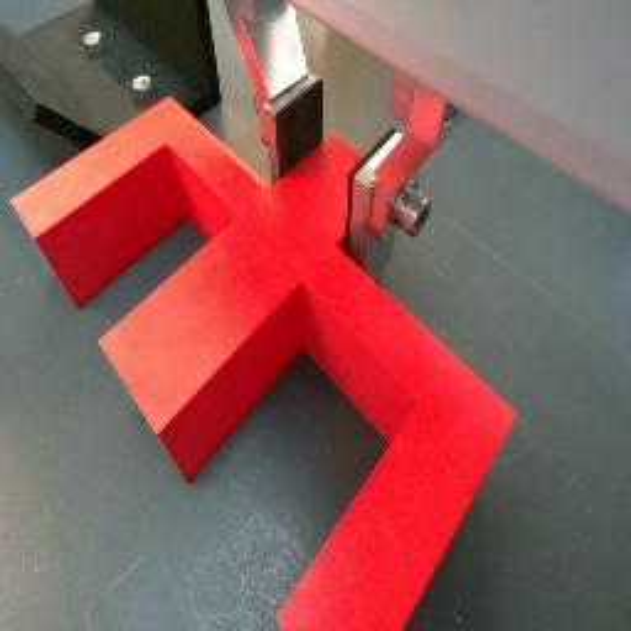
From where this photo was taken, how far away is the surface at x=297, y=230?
0.140m

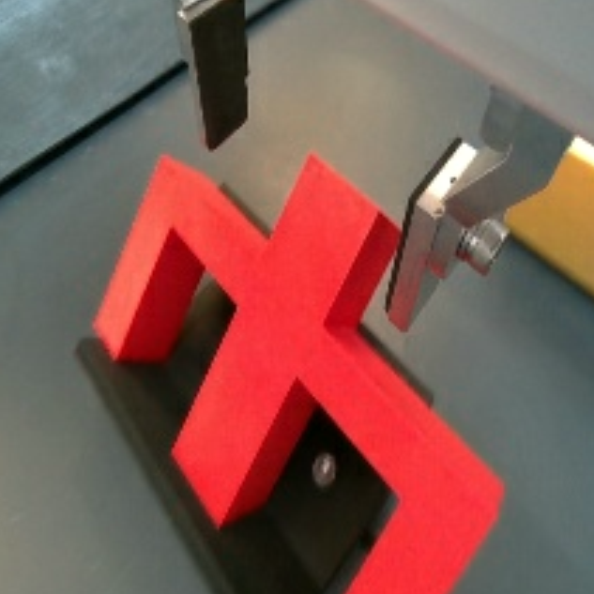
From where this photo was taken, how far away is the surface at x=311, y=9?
0.372m

